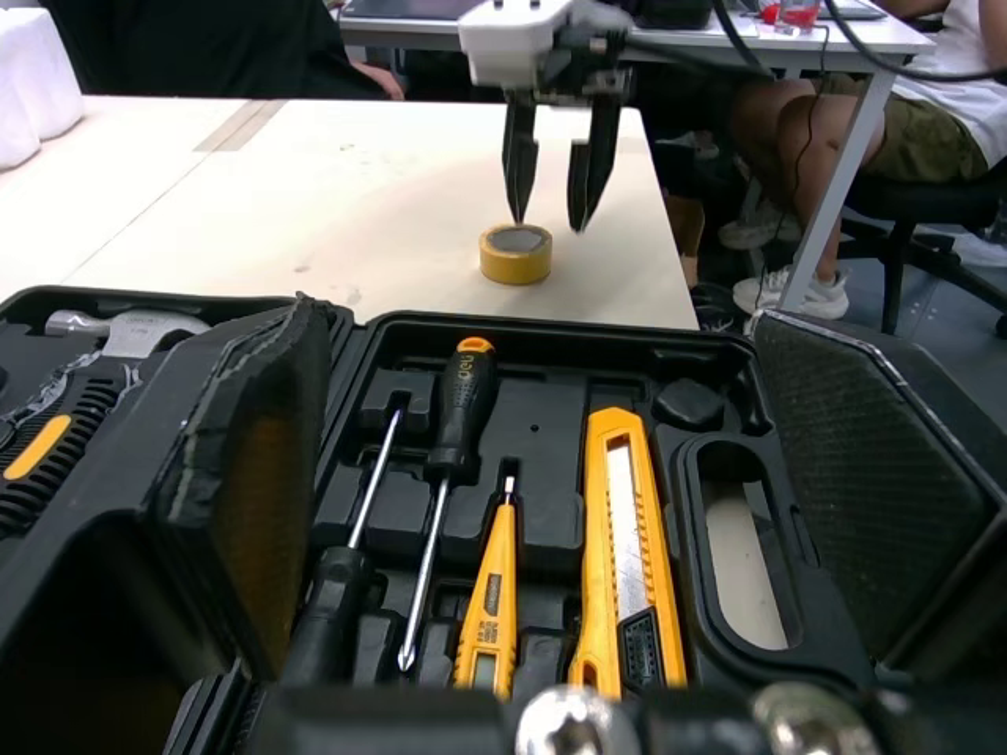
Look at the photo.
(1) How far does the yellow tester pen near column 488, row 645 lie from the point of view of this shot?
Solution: around 18.7 cm
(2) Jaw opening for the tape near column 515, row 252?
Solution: around 4.2 cm
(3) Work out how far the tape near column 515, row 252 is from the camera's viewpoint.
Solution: around 37.4 cm
